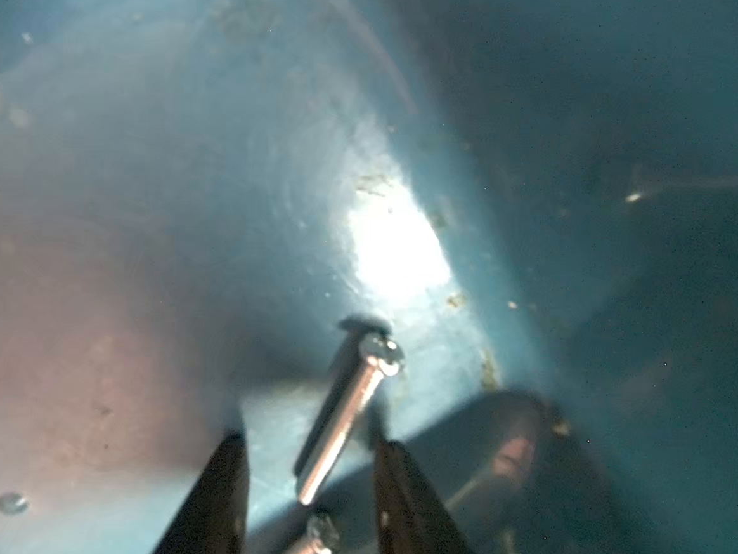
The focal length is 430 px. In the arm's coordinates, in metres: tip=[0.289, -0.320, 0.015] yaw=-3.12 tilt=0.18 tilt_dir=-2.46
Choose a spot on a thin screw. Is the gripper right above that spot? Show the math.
Thin screw: at (380, 353)
Where the gripper would land: (308, 463)
Error right in the image ≈ 0.016 m
Error up in the image ≈ 0.026 m
Image right, in the arm's axes = (cos(yaw), sin(yaw)) = (cos(-3.12), sin(-3.12)) = (-1.000, -0.022)
Image up, in the arm's axes = (-sin(yaw), cos(yaw)) = (0.022, -1.000)
Move = error right × image right + error up × image up = 0.016 × (-1.000, -0.022) + 0.026 × (0.022, -1.000) = (-0.015, -0.026) m
Target = tip + move = (0.289, -0.320) + (-0.015, -0.026) = (0.274, -0.346) m
Distance to move = √((-0.015)² + (-0.026)²) = 0.030 m
Lined up (within 0.02 m)? 0.030 ≥ 0.02, so no
